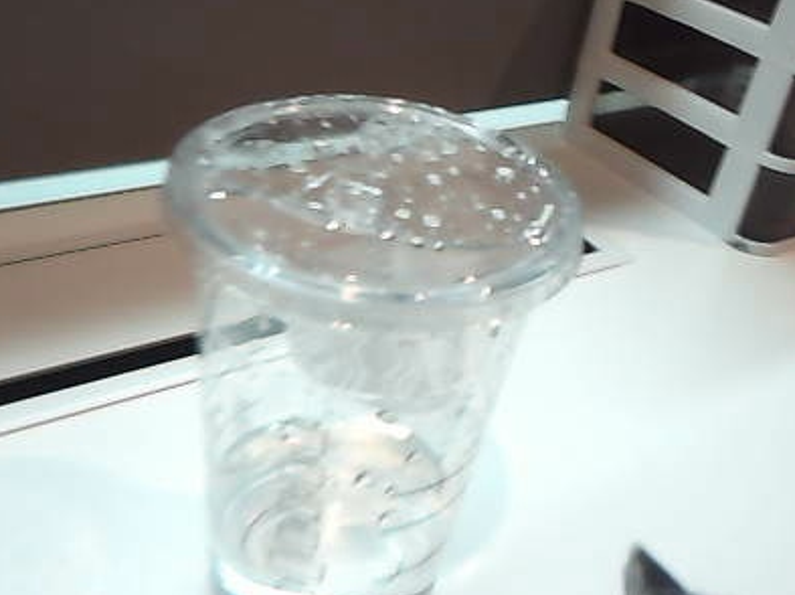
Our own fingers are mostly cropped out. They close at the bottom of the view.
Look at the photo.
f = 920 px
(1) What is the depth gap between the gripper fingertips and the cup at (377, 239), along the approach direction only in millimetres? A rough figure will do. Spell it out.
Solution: one hundred four millimetres
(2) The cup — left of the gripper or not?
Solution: no
